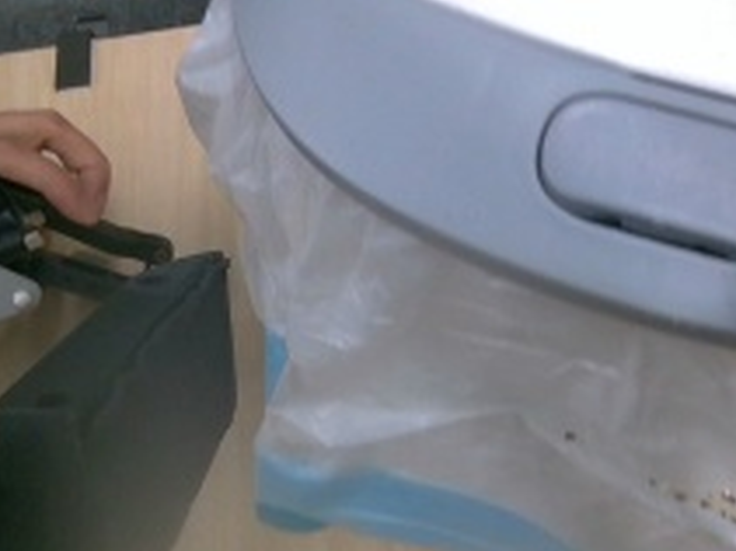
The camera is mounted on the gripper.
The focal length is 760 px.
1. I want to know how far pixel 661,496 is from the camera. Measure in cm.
The depth is 13.4 cm.
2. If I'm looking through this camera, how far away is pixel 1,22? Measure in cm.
About 141.5 cm.
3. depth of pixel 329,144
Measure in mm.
It's 124 mm away.
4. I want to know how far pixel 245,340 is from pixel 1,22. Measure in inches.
That's roughly 50.9 in.
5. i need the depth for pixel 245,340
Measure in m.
The camera is 0.378 m from pixel 245,340.
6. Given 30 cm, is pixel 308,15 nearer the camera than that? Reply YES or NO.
YES
